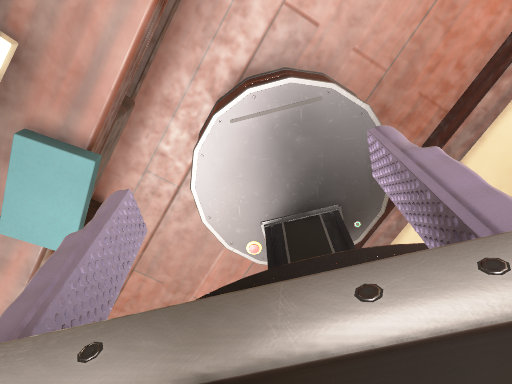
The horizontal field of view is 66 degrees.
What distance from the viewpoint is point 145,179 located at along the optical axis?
1.395 m

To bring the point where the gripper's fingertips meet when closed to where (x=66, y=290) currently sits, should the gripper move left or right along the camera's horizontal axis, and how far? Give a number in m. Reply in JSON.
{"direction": "left", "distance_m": 0.055}

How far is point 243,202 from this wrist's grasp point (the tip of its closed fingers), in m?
0.978

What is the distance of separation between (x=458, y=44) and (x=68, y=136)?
1197 mm

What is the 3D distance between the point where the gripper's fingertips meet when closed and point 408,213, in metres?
0.072

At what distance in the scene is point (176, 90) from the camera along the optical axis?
1272 mm

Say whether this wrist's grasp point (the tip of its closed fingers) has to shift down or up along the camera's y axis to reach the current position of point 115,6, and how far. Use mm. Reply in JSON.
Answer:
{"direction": "up", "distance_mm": 206}

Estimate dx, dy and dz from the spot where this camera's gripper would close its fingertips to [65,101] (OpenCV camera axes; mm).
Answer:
(-234, -108, 306)

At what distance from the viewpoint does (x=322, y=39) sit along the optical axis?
1.219 meters

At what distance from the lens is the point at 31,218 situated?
1.730 feet

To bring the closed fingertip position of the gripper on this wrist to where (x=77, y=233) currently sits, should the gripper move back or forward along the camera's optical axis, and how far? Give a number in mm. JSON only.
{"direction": "back", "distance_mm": 36}

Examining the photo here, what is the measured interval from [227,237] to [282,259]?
0.259 m

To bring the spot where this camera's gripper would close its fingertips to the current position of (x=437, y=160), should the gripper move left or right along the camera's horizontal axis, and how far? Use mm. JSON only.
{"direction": "right", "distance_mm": 61}

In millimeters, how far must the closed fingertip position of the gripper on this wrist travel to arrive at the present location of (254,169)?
937

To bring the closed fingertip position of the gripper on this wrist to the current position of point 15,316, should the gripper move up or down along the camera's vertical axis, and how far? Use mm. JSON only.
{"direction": "down", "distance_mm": 38}

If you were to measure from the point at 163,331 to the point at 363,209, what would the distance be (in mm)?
1158

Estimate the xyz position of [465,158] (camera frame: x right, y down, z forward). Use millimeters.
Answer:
(665, -106, 1258)

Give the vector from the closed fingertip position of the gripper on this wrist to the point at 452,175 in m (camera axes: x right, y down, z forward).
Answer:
(0.060, 0.000, -0.068)

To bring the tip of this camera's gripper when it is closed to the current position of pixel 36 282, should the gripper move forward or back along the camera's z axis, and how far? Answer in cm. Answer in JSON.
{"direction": "back", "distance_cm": 6.2}

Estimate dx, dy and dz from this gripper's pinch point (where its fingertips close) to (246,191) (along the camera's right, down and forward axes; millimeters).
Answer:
(-26, 3, 962)
